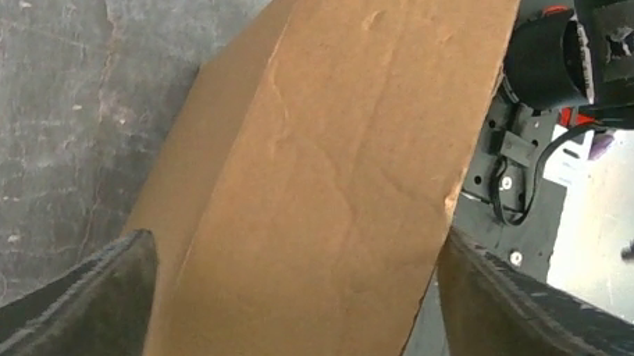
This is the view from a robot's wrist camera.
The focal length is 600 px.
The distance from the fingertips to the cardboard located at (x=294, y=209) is 1.1 cm.
